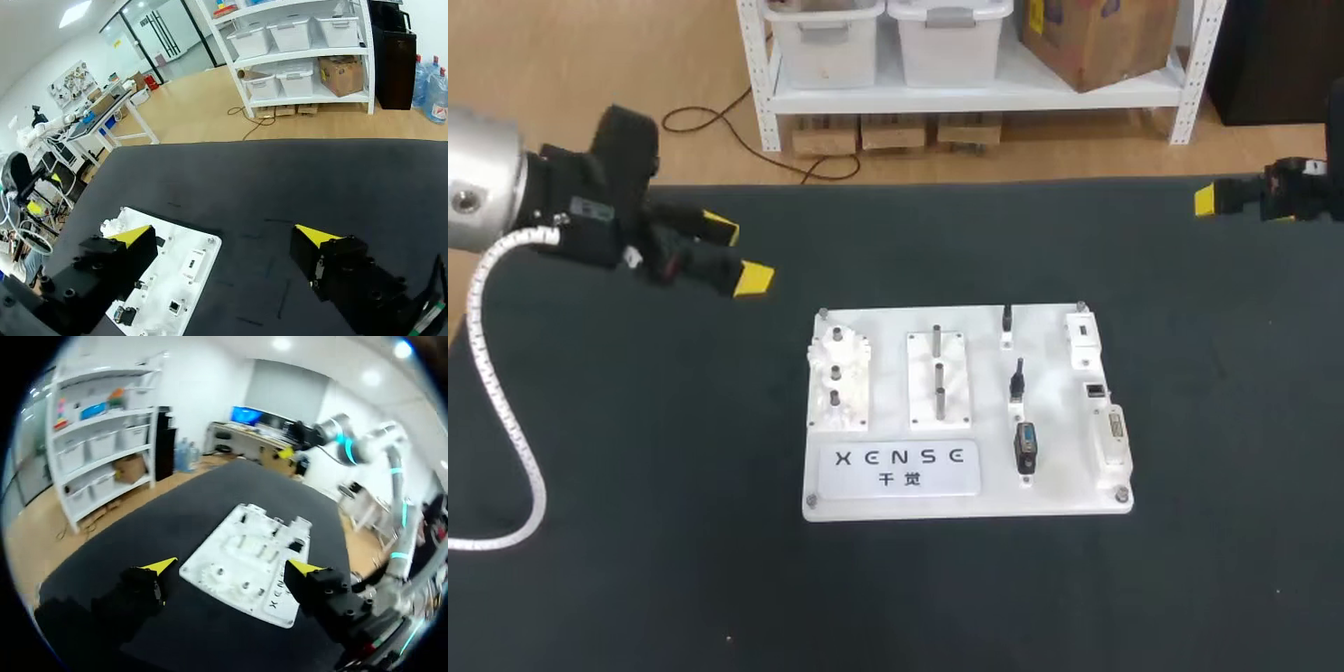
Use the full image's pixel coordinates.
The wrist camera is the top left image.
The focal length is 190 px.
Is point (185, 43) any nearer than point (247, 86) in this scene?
No

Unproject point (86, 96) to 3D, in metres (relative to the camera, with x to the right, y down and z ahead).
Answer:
(-2.452, -1.239, 2.556)

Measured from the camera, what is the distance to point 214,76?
2.805m

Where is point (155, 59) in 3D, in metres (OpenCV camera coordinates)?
(-1.350, -2.084, 3.125)

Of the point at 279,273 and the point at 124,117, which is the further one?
the point at 124,117

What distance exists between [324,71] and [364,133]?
1.925 feet

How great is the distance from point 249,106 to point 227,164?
1.361 metres

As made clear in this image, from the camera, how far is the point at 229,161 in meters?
0.405

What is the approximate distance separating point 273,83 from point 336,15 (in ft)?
2.617

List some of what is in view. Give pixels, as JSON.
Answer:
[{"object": "board", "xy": [180, 267]}]

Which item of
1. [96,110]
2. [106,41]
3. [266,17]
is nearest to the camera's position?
[266,17]

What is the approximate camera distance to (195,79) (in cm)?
303.2

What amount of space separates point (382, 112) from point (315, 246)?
1.654 metres

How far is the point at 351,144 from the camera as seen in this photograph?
0.297 m

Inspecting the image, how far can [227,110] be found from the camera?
1946 millimetres

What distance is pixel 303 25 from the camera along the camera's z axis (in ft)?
2.983

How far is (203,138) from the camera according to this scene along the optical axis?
1785 millimetres

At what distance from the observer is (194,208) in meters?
0.363
